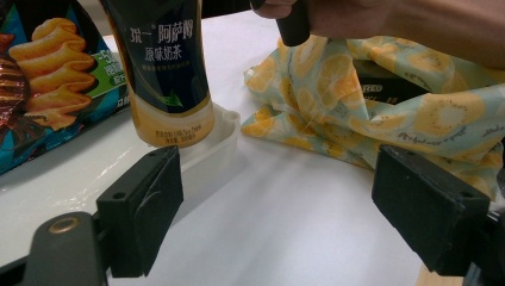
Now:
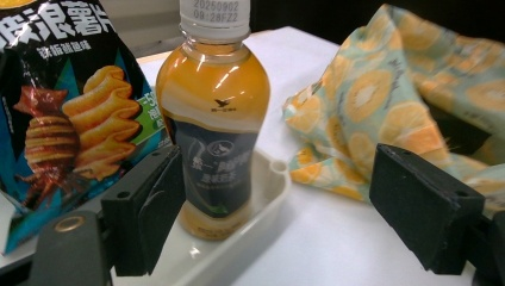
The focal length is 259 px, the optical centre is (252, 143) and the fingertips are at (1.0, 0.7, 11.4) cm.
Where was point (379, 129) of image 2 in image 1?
[316, 80]
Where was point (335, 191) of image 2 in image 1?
[286, 142]
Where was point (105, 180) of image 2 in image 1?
[62, 132]
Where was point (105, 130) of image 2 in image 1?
[57, 79]
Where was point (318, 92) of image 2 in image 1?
[273, 54]
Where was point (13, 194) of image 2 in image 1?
out of view
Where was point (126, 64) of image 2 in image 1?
[79, 20]
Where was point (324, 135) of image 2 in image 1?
[277, 92]
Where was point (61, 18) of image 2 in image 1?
out of view
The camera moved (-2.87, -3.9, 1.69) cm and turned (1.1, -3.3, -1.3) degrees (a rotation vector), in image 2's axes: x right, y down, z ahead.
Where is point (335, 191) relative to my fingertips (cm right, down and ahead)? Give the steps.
Same point in image 1: (286, 142)
Lens distortion: small
Without the rotation = (286, 142) rotated by (-1.1, 3.3, 1.3) degrees = (301, 148)
Parallax in y = 148 - 191 = -43 px
Pixels from centre = 148 - 143 = 5 px
Depth = (focal length * move down - pixels from centre * move ahead) / parallax = (259 * (-3.9) - 5 * 1.69) / (-43) = (-1010.1 - 8.45) / (-43) = -1018.55 / (-43) = 23.7 cm
Right of the camera = (x - centre x) * depth / focal length = (335 - 252) * 23.7 / 259 = 7.6 cm
Down from the camera = (y - centre y) * depth / focal length = (191 - 143) * 23.7 / 259 = 4.4 cm
From the fingertips = (right, down, depth) - fingertips = (7.6, 4.4, 23.7) - (1.0, 0.7, 11.4) = (6.6, 3.7, 12.3) cm
Between the fingers? no
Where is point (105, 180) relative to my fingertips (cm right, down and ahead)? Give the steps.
Same point in image 1: (62, 132)
Lens distortion: small
Without the rotation = (62, 132) rotated by (-1.1, 3.3, 1.3) degrees = (84, 133)
Parallax in y = 133 - 180 = -47 px
Pixels from centre = 133 - 143 = -10 px
Depth = (focal length * move down - pixels from centre * move ahead) / parallax = (259 * (-3.9) - (-10) * 1.69) / (-47) = (-1010.1 - (-16.9)) / (-47) = -993.2 / (-47) = 21.1 cm
Right of the camera ~ -12.1 cm
Down from the camera ~ 3.1 cm
From the fingertips = (right, down, depth) - fingertips = (-12.1, 3.1, 21.1) - (1.0, 0.7, 11.4) = (-13.1, 2.4, 9.7) cm
Between the fingers? no
